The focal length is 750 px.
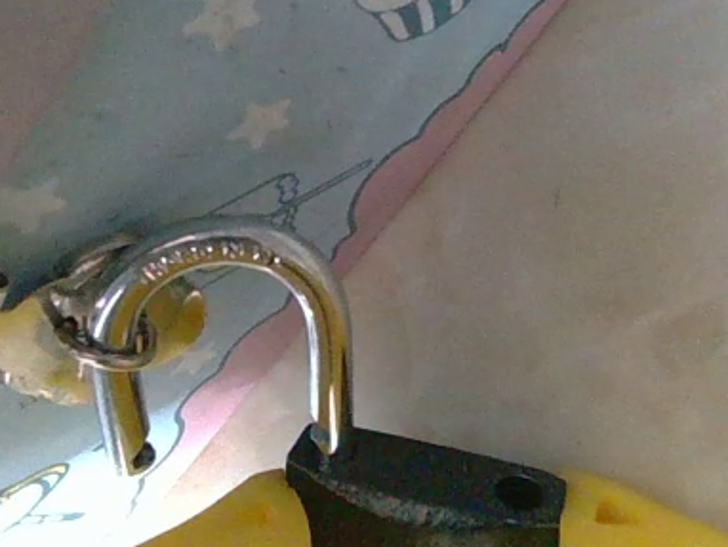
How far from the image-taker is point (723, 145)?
8.4 centimetres

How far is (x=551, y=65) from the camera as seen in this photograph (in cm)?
9.5

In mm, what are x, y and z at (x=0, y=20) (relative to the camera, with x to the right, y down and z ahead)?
(-26, -19, 55)

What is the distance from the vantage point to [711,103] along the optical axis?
84 mm

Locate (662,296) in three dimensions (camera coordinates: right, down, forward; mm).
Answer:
(36, 3, 89)

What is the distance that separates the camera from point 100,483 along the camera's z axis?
4.82 inches

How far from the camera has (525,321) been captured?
99mm

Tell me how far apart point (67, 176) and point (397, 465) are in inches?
1.89

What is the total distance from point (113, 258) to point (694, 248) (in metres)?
0.065

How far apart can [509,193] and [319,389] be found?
36 mm

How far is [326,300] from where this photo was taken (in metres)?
0.084

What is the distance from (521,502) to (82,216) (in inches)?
2.23

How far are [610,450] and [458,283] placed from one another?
3.0 centimetres

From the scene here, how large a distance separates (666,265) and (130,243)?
61 millimetres

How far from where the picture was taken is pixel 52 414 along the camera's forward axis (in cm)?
9.9

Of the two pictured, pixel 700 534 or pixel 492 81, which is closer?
pixel 700 534

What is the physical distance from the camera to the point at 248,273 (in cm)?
9.8

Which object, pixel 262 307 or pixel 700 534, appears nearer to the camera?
pixel 700 534

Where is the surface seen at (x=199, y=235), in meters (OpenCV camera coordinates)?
(-0.017, -0.004, 0.077)

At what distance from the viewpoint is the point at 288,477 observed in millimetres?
90

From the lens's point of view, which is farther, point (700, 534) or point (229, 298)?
point (229, 298)
